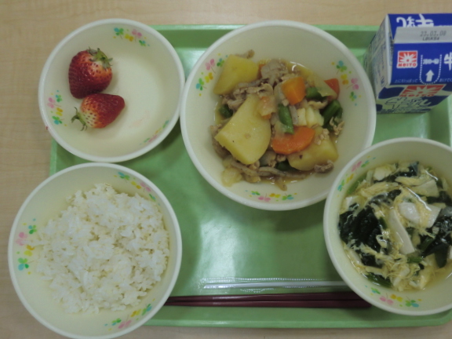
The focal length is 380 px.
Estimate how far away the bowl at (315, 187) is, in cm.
33.2
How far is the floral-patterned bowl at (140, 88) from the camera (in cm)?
34.7
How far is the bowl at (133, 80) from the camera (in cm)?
34.7
